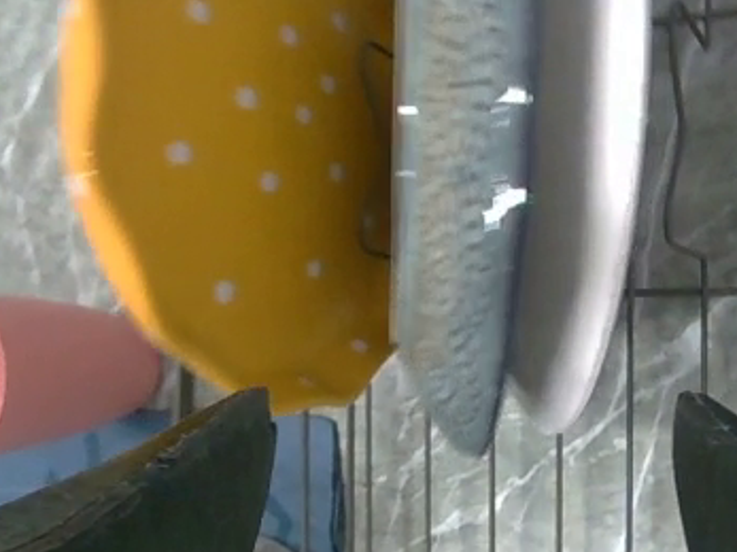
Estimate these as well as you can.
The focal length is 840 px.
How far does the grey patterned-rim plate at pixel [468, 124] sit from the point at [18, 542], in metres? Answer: 0.125 m
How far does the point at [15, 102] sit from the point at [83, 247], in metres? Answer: 0.107 m
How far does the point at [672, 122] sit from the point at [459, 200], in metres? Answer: 0.196 m
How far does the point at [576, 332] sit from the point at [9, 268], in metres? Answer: 0.441 m
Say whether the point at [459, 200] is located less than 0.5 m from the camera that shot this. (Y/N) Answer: Y
